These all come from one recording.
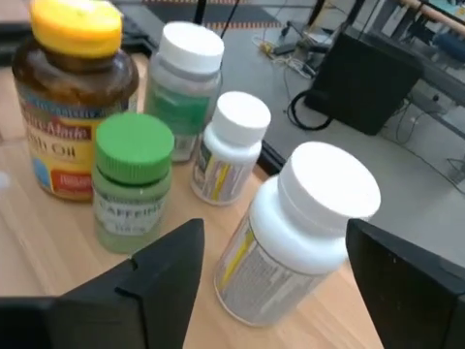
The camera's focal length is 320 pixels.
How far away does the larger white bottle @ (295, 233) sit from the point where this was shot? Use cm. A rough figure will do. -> 16 centimetres
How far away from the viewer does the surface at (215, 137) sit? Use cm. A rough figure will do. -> 25 centimetres
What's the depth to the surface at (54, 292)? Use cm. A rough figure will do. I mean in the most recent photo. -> 21 centimetres
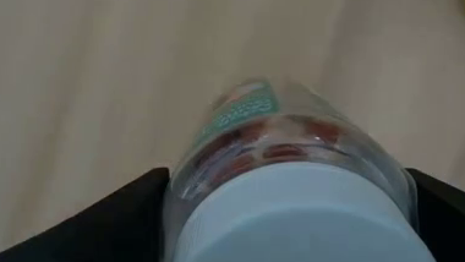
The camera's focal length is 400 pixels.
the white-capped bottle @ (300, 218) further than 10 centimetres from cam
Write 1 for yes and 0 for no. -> 0
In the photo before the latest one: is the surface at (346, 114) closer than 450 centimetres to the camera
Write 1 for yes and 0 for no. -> 1
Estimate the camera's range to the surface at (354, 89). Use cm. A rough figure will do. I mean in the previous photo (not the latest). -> 213 centimetres
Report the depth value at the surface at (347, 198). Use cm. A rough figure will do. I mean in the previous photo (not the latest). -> 15 centimetres
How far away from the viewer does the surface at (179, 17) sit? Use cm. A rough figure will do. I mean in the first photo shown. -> 267 centimetres
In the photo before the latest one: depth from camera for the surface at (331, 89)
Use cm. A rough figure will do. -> 217 centimetres
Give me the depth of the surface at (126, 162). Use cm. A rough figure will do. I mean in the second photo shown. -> 23 centimetres
